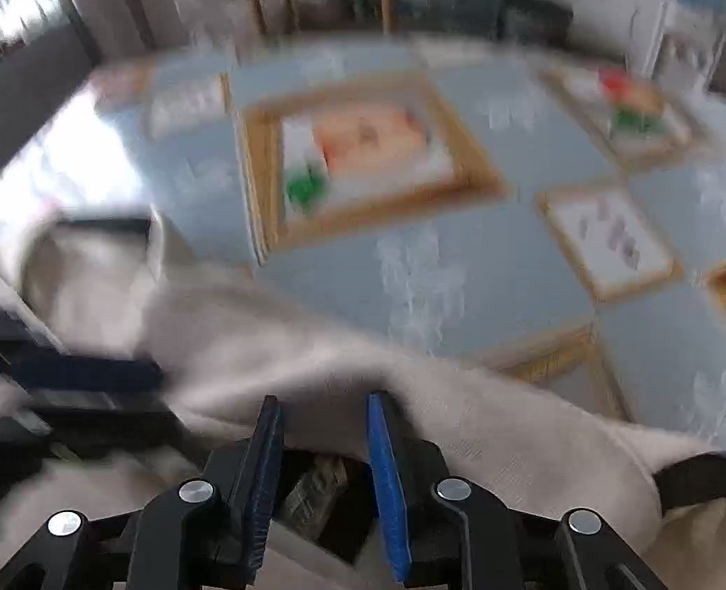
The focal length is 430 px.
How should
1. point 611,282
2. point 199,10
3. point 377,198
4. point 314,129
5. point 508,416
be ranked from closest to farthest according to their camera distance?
1. point 508,416
2. point 611,282
3. point 377,198
4. point 314,129
5. point 199,10

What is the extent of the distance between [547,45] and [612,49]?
1.401ft

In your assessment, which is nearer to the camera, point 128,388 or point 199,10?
point 128,388

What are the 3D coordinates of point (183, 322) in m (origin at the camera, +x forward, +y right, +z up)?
(0.148, -0.065, -0.010)

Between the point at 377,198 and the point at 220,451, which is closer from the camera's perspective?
the point at 220,451

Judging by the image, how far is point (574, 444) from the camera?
11.5 centimetres

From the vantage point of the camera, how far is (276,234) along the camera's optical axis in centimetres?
20.0

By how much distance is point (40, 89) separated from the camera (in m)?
0.898

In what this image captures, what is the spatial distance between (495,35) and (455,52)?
1.180 m

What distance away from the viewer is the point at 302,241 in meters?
0.196

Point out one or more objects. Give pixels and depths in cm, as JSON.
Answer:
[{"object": "garment", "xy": [525, 441], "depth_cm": 11.5}]

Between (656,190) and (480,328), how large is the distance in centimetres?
14.9

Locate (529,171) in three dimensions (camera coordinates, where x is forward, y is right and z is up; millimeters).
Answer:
(213, 90, 66)

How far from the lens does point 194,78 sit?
301 millimetres

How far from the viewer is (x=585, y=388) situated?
0.488ft

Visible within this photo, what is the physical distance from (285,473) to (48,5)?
145.9 cm

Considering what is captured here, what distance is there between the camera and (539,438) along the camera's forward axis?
0.380 ft

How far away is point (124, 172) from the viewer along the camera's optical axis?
23.9 cm
